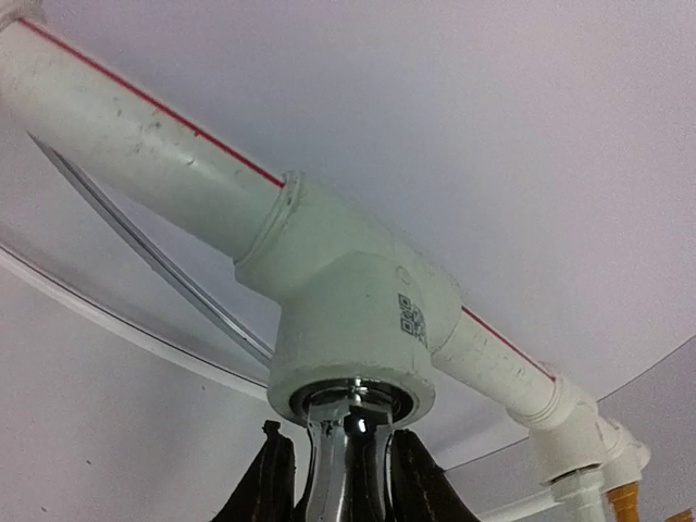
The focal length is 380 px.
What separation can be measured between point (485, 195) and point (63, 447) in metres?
0.55

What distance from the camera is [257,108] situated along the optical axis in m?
0.42

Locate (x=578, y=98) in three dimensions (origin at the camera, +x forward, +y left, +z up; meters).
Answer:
(0.331, -0.264, 0.181)

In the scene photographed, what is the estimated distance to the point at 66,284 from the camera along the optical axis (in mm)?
388

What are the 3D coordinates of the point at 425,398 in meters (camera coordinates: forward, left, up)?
(0.085, -0.021, -0.033)

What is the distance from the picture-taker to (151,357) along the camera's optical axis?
427 millimetres

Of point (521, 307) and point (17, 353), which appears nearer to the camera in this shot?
point (17, 353)

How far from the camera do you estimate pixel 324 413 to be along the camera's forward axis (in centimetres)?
7.9

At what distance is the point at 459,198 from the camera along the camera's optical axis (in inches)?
16.59

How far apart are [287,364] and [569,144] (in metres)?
0.42

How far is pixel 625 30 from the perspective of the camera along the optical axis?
0.907 feet

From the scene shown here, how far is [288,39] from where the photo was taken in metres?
0.38

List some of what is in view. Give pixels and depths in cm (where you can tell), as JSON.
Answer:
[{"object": "white tee fitting", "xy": [353, 310]}, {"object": "silver-grey faucet", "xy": [346, 450], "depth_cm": 7.2}]

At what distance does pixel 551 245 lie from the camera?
0.42 meters

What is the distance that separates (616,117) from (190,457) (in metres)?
0.64

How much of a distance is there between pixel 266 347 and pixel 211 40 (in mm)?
461

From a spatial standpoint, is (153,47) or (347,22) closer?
(347,22)

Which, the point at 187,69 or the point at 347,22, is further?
the point at 187,69
